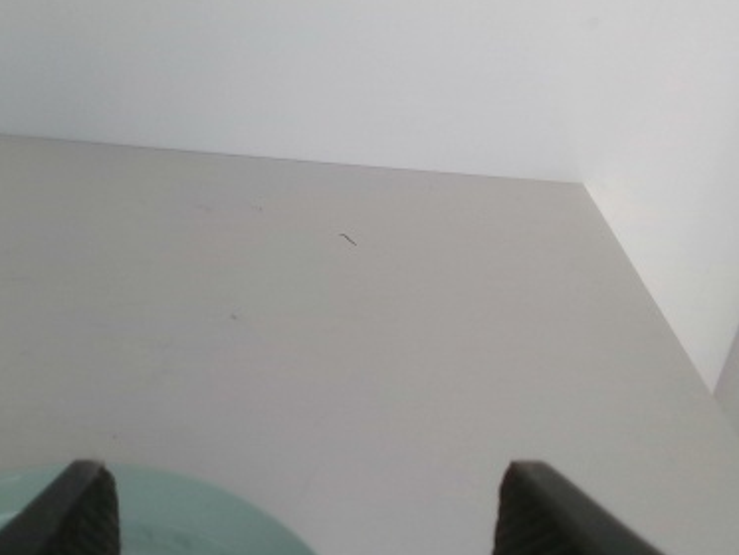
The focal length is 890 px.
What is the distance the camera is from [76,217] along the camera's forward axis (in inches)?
20.35

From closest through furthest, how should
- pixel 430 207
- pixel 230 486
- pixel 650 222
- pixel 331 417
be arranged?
pixel 230 486
pixel 331 417
pixel 430 207
pixel 650 222

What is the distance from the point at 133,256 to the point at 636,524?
286 millimetres

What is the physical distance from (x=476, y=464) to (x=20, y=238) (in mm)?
280

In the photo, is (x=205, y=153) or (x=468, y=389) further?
(x=205, y=153)

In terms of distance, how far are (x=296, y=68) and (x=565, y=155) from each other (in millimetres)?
194

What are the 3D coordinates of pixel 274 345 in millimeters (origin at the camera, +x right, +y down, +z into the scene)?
(-46, 33, 433)

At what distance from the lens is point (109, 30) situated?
0.568 metres

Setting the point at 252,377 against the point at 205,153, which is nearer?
the point at 252,377

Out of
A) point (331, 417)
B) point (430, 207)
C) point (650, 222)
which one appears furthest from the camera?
point (650, 222)

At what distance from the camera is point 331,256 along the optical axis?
1.697ft

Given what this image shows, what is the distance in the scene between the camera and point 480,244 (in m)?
0.552

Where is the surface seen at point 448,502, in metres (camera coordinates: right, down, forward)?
(0.031, 0.088, 0.358)

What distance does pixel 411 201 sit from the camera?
59.1 cm

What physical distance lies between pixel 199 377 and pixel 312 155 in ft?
0.841

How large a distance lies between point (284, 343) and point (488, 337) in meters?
0.105

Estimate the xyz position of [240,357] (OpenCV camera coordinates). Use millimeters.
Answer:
(-61, 38, 421)

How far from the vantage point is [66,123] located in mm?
599

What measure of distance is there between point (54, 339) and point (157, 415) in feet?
0.245

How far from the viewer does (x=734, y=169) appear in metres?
0.644

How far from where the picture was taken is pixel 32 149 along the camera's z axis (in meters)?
0.587

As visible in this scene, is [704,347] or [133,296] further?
[704,347]

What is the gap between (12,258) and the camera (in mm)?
469
